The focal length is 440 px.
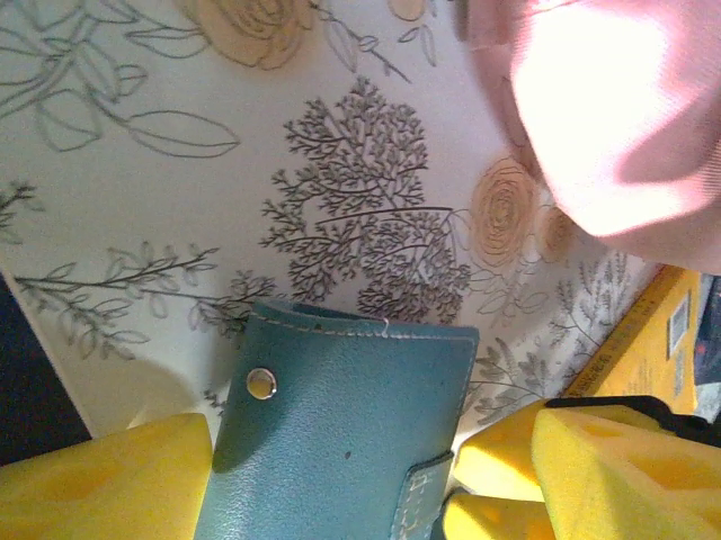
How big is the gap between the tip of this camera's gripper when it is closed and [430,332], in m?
0.033

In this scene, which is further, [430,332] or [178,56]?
[430,332]

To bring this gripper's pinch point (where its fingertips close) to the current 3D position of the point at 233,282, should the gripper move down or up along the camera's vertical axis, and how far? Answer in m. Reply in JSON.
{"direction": "up", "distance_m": 0.032}

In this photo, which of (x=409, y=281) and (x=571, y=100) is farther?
(x=409, y=281)

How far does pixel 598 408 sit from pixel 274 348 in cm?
11.7

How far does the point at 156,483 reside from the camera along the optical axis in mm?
72

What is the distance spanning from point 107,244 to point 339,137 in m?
0.056

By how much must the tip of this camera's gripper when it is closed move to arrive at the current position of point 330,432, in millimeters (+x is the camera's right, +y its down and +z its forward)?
(-9, 2, 4)

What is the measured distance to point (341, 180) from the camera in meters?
0.108

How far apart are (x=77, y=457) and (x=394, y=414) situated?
68 millimetres

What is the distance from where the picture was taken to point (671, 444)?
0.238 ft

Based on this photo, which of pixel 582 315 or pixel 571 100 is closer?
pixel 571 100

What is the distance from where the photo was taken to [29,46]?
66 mm

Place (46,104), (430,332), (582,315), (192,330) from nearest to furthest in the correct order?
(46,104) → (192,330) → (430,332) → (582,315)

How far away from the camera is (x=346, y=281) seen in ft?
0.383

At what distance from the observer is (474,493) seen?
0.521 ft

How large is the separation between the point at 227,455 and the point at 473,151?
4.30 inches

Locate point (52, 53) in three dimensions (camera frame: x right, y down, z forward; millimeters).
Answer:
(-49, -34, 68)

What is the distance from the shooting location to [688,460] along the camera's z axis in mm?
70

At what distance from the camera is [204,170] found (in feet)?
0.285

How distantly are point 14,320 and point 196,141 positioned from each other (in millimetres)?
44

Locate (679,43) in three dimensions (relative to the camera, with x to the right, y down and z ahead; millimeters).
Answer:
(62, -45, 86)

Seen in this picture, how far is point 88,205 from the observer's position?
0.248ft

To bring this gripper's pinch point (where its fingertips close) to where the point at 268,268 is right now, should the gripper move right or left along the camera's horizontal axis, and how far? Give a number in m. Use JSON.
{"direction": "left", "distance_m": 0.024}

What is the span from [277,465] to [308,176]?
0.064m

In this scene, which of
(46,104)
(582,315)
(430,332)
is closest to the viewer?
(46,104)

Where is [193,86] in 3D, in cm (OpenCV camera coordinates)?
(-3.2, -3.5, 8.2)
